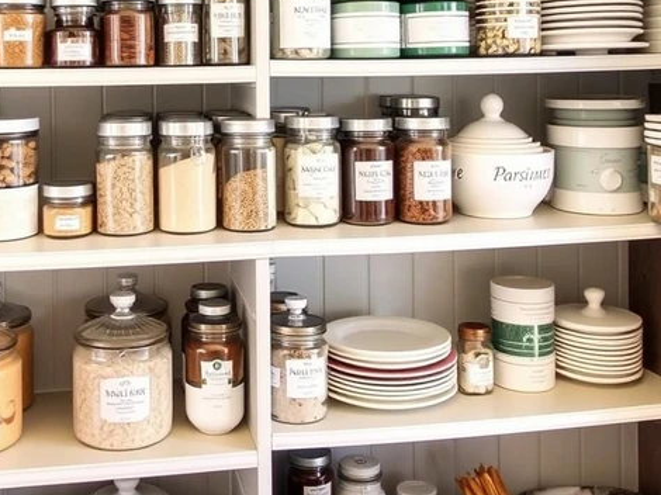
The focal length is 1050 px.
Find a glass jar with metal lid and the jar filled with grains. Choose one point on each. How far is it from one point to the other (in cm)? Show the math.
Glass jar with metal lid: pixel (121, 378), depth ≈ 138.4 cm
Jar filled with grains: pixel (124, 175), depth ≈ 140.5 cm
Offset in the image plane ≈ 26.8 cm
Depth offset = 140.5 - 138.4 = 2.1 cm
Straight-line distance = sqrt(offset in the image plane^2 + depth offset^2) = sqrt(26.8^2 + 2.1^2) = 26.9 cm
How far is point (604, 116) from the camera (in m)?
1.56
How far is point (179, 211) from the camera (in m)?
1.41
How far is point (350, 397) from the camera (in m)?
1.48
